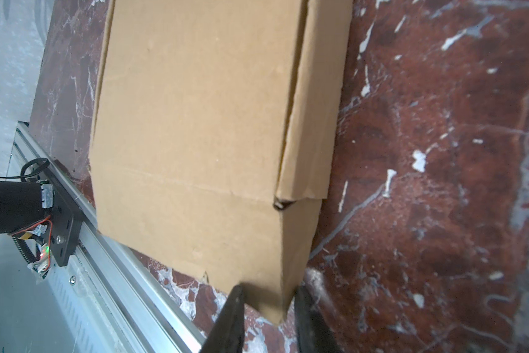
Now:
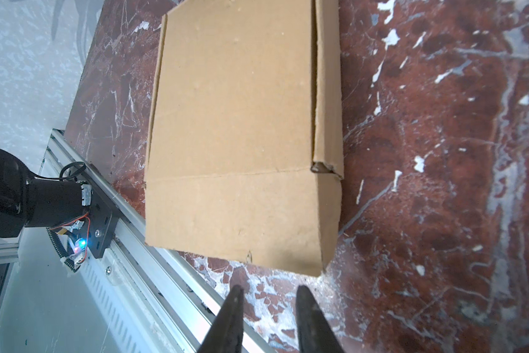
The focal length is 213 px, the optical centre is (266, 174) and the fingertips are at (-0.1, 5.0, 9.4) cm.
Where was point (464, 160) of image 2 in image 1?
[480, 155]
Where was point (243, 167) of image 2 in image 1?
[192, 176]
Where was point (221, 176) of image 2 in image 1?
[168, 180]
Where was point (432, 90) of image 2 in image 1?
[437, 60]
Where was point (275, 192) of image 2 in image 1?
[230, 218]
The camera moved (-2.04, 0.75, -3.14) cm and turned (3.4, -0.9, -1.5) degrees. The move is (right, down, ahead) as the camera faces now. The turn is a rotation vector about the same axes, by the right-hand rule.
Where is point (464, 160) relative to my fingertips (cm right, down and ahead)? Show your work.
Match in image 1: (480, 155)
Lens distortion: small
Without the rotation = (480, 155) rotated by (-3.4, 0.9, 1.5) degrees = (486, 173)
Parallax in x = 486 − 464 = 22 px
Pixels from centre = 486 − 266 = 220 px
Depth = (focal length × move right − pixels from centre × move ahead) ÷ parallax = (213 × (-2.04) − 220 × (-3.14)) ÷ 22 = (-434.52 − (-690.8)) ÷ 22 = 256.28 ÷ 22 = 11.6 cm
Right of the camera = (x − centre x) × depth ÷ focal length = (464 − 266) × 11.6 ÷ 213 = 10.8 cm
Down from the camera = (y − centre y) × depth ÷ focal length = (160 − 174) × 11.6 ÷ 213 = -0.8 cm
Offset = (right, down, depth) − fingertips = (10.8, -0.8, 11.6) − (-0.1, 5.0, 9.4) = (10.9, -5.8, 2.2) cm
Is that point where the fingertips would close? no
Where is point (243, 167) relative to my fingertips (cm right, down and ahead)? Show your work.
Match in image 1: (192, 176)
Lens distortion: small
Without the rotation = (192, 176) rotated by (-3.4, 0.9, 1.5) degrees = (195, 187)
Parallax in x = 195 − 243 = -48 px
Pixels from centre = 195 − 266 = -71 px
Depth = (focal length × move right − pixels from centre × move ahead) ÷ parallax = (213 × (-2.04) − (-71) × (-3.14)) ÷ (-48) = (-434.52 − 222.94) ÷ (-48) = -657.46 ÷ (-48) = 13.7 cm
Right of the camera = (x − centre x) × depth ÷ focal length = (243 − 266) × 13.7 ÷ 213 = -1.5 cm
Down from the camera = (y − centre y) × depth ÷ focal length = (167 − 174) × 13.7 ÷ 213 = -0.5 cm
Offset = (right, down, depth) − fingertips = (-1.5, -0.5, 13.7) − (-0.1, 5.0, 9.4) = (-1.4, -5.5, 4.3) cm
Is that point where the fingertips would close? no
